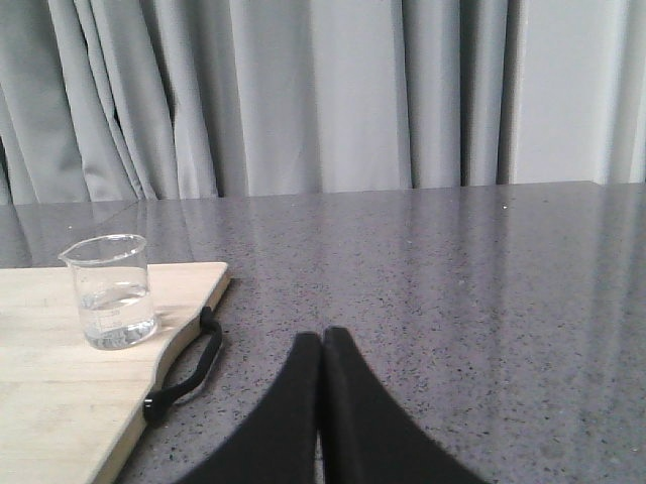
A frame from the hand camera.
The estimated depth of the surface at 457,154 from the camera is 730mm.
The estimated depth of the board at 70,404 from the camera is 257mm.
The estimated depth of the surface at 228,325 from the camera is 365mm.
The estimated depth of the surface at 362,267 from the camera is 456mm.
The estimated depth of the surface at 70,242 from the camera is 581mm.
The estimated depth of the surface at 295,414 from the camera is 79mm.
